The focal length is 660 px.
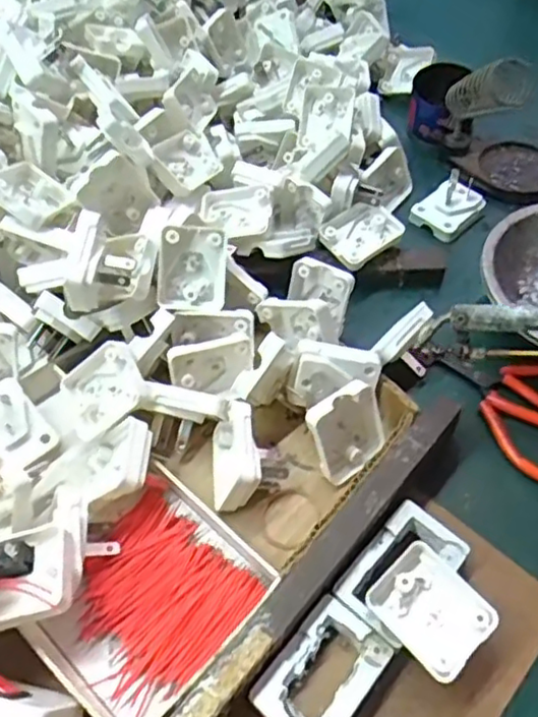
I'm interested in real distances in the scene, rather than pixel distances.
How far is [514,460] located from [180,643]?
196mm

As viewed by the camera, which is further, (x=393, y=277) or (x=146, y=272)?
(x=393, y=277)

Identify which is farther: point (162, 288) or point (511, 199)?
point (511, 199)

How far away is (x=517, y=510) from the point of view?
35.1cm

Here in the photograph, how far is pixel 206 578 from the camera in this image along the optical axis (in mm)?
330

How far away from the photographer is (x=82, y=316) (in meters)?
0.382

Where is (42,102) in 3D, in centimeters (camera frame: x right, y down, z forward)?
(-14.3, -16.3, 41.8)

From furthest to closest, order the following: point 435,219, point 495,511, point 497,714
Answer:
point 435,219 > point 495,511 > point 497,714

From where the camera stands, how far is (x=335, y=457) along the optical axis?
14.03 inches

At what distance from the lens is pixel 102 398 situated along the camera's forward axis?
1.203 ft

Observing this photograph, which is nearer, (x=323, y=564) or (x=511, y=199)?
(x=323, y=564)

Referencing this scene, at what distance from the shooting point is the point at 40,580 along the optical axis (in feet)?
0.970

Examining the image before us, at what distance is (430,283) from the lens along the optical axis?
17.28 inches

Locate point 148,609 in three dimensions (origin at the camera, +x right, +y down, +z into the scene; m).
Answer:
(-0.056, 0.118, 0.322)

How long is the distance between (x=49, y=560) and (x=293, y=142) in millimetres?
326

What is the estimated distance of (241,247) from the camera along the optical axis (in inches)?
17.04

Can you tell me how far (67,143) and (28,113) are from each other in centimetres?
3.2

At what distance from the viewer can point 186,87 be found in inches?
19.68

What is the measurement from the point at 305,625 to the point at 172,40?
46.3 centimetres

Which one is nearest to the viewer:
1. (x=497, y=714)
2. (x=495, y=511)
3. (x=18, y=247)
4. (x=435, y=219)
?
(x=497, y=714)

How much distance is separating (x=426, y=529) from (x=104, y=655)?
0.164 meters

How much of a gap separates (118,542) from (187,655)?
0.219ft

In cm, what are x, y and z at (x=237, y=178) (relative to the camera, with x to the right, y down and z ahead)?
(-2.1, -12.4, 45.1)
